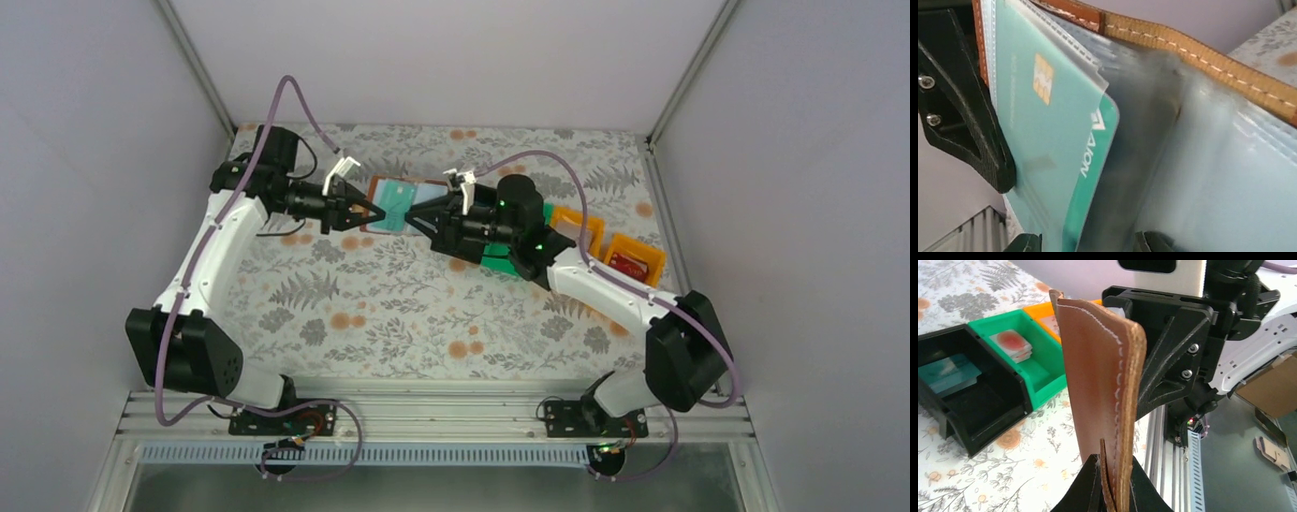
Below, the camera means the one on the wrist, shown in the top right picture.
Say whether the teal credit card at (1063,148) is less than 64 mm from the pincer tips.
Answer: yes
